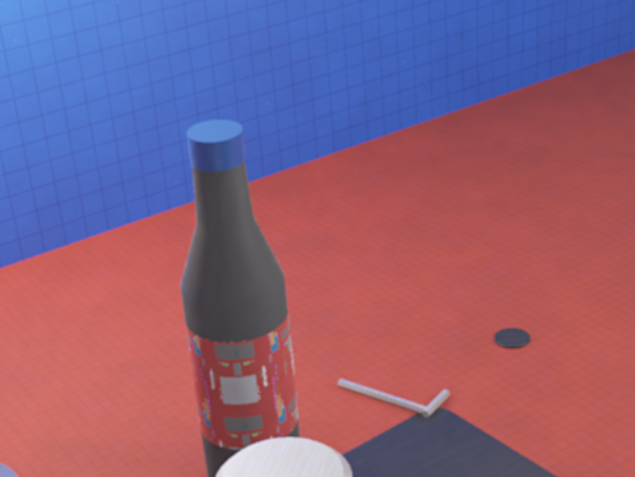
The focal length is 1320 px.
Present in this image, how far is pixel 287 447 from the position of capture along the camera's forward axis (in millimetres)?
639

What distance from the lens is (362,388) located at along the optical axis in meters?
0.883

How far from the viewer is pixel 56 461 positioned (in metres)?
0.845

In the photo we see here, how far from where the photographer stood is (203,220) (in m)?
0.724

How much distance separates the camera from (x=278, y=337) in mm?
752

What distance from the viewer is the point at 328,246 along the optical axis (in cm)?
107.3

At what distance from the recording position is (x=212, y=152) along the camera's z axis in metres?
0.701

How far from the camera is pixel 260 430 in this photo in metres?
0.770
